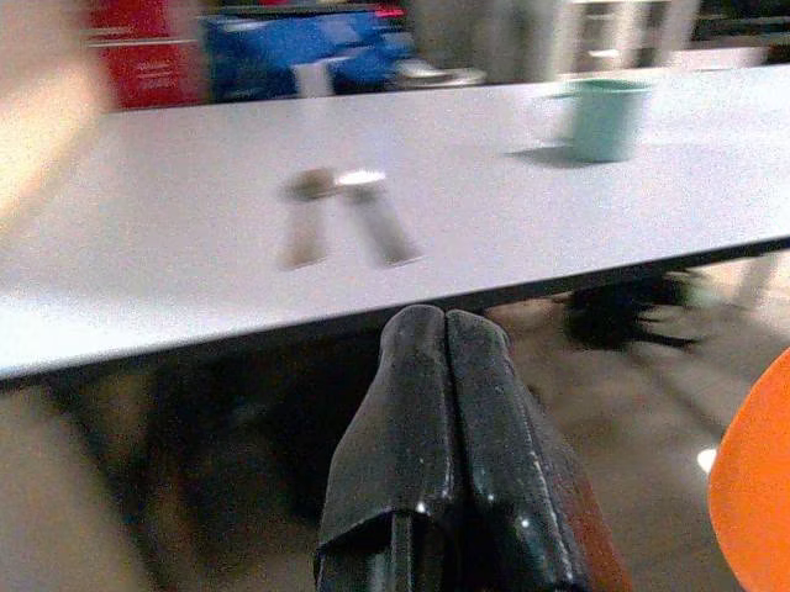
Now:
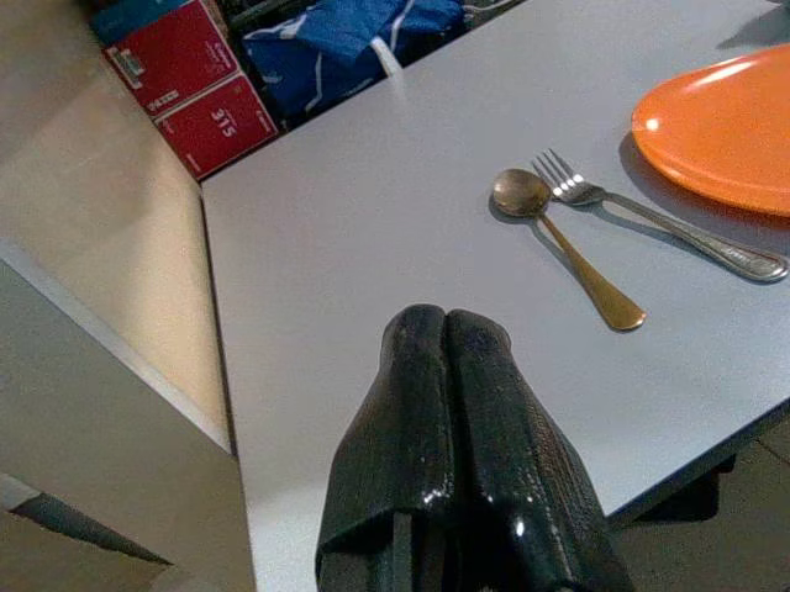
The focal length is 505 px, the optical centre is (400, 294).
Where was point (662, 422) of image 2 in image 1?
[270, 310]
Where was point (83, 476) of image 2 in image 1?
out of view
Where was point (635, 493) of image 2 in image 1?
[217, 336]
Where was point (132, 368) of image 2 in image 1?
out of view
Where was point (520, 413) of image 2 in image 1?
on the gripper
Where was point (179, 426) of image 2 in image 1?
out of view
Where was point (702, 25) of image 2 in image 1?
[523, 137]
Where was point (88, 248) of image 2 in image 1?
out of view
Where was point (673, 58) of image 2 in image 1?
[487, 146]
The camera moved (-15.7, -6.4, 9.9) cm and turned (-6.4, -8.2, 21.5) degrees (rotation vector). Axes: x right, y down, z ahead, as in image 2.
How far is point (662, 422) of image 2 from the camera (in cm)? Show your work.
Match in image 1: (270, 310)
Lens distortion: small
With the camera's turn undone = (270, 310) rotated by (6.4, 8.2, -21.5) degrees = (347, 287)
Parallax in x = 347 - 662 = -315 px
Pixels from centre = 347 - 400 = -53 px
Depth = (focal length × move right - pixels from centre × move ahead) / parallax = (505 × (-15.7) - (-53) × 9.9) / (-315) = (-7928.5 - (-524.7)) / (-315) = -7403.8 / (-315) = 23.5 cm
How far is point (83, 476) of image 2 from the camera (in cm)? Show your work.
Match in image 1: out of view, so can't triangulate
Depth ≈ 28.2 cm
